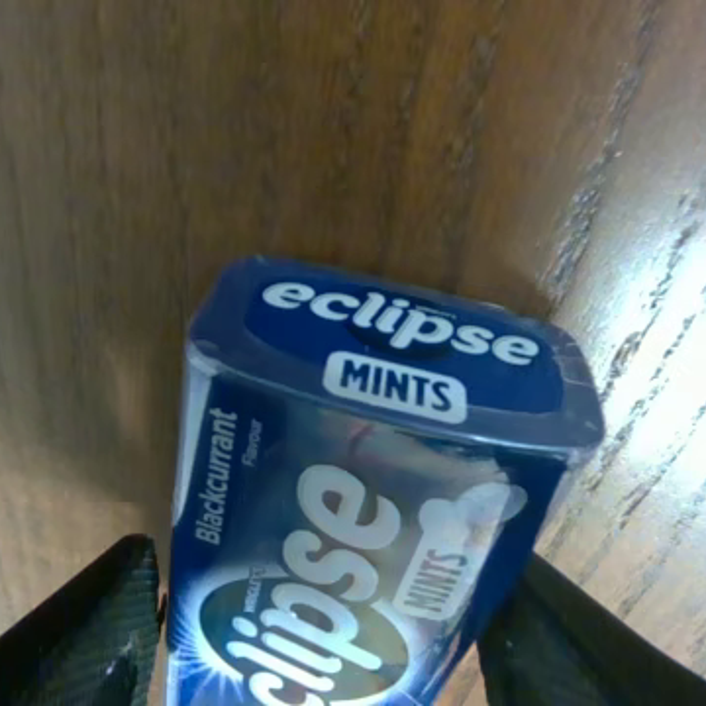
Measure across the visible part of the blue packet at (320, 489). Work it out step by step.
Actual span ≈ 3.6 cm
Endpoints: (179, 478), (547, 508)
Span in pixels = √((547 − 179)² + (508 − 478)²) = 369 px
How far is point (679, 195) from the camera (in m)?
0.062
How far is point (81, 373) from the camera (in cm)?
9.1
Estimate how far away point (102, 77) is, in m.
0.067
